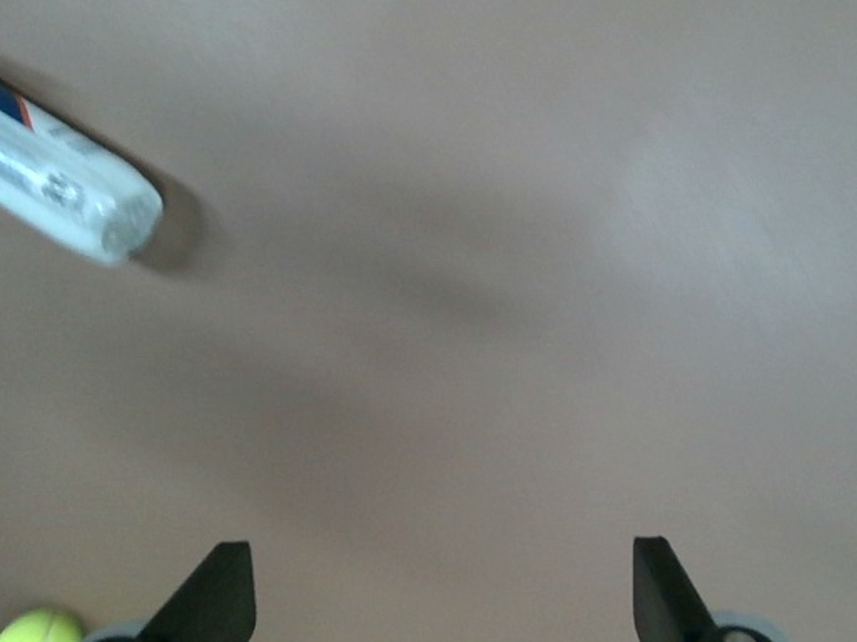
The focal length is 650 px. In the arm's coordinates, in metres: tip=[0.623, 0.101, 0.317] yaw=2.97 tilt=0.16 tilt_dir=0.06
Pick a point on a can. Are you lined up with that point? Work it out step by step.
Can: pixel (49, 178)
Spot straight below the gripper: (537, 326)
Gap right in the picture ≈ -0.336 m
Gap up in the picture ≈ 0.110 m
Picture right, in the arm's axes = (cos(yaw), sin(yaw)) = (cos(2.97), sin(2.97)) = (-0.985, 0.171)
Picture up, in the arm's axes = (-sin(yaw), cos(yaw)) = (-0.171, -0.985)
Move = gap right × picture right + gap up × picture up = -0.336 × (-0.985, 0.171) + 0.110 × (-0.171, -0.985) = (0.312, -0.166) m
New position = tip + move = (0.623, 0.101) + (0.312, -0.166) = (0.935, -0.065) m
Length of the move = √(0.312² + (-0.166)²) = 0.353 m
Lined up (within 0.02 m)? 0.353 ≥ 0.02, so no
